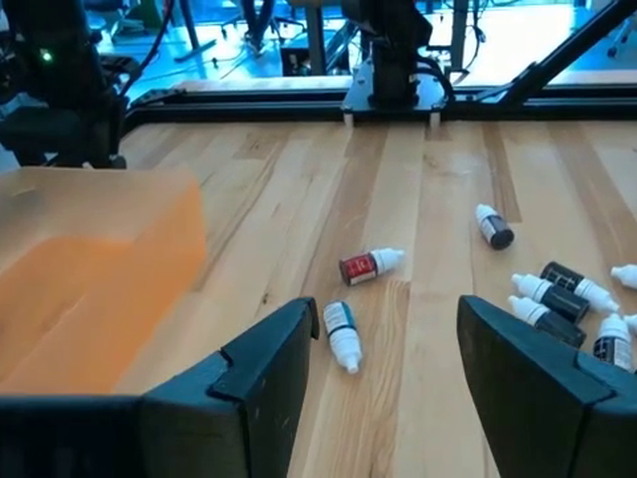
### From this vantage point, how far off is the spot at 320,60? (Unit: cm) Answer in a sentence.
In this image, the depth of the spot at 320,60 is roughly 175 cm.

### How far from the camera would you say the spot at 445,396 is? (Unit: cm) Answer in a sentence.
From the viewpoint of this photo, the spot at 445,396 is 23 cm away.

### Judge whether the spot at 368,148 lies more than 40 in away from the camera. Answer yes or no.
no

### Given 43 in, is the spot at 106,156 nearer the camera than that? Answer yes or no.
yes

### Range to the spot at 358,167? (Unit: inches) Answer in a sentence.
The spot at 358,167 is at a depth of 18 in.

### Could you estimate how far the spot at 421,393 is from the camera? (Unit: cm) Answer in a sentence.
Relative to the camera, the spot at 421,393 sits at a depth of 24 cm.

